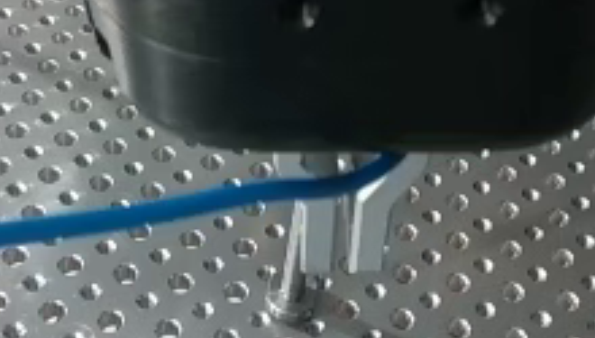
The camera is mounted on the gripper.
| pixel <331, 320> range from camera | 29 centimeters |
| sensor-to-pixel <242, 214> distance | 31 centimeters |
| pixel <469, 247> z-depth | 32 centimeters |
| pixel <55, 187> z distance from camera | 31 centimeters |
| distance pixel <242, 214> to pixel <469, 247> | 9 centimeters |
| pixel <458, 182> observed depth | 34 centimeters |
